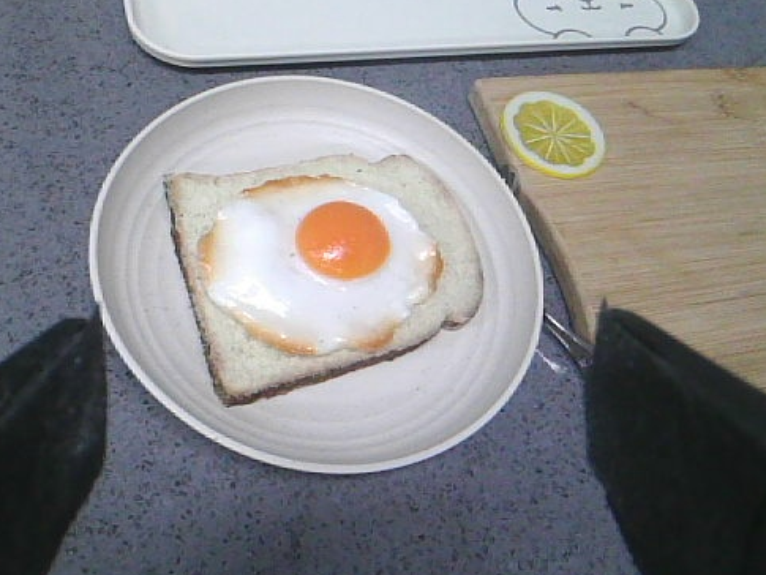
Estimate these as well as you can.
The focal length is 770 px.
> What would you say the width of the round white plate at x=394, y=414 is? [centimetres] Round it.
20 centimetres
